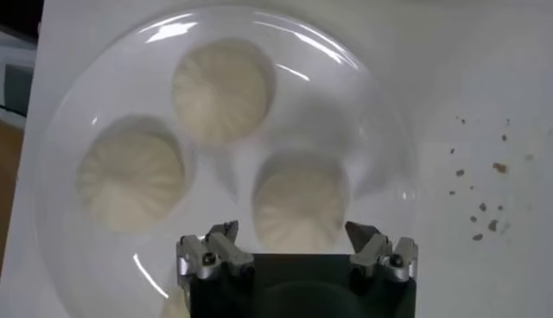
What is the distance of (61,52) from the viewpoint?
0.26m

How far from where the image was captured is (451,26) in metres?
0.28

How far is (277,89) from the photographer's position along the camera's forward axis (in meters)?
0.26

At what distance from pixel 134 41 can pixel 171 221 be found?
15.7 centimetres

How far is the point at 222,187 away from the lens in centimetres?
25.7

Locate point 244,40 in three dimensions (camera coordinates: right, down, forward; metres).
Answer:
(-0.030, -0.103, 0.243)

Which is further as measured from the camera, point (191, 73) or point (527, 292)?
point (527, 292)

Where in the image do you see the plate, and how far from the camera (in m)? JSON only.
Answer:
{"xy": [346, 112], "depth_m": 0.256}

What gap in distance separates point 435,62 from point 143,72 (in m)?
0.27

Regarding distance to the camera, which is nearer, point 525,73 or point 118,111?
point 118,111

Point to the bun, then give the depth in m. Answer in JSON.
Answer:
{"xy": [300, 201], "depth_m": 0.260}

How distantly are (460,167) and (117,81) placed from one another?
32.4cm

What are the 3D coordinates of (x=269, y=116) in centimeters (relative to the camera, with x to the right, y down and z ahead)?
(-1.0, -4.0, 25.7)

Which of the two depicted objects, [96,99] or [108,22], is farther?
[108,22]

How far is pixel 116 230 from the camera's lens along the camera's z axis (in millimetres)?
249

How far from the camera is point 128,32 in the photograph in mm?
258

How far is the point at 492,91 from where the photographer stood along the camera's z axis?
10.88 inches

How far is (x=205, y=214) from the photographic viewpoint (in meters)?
0.26

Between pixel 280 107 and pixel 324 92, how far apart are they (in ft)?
0.14
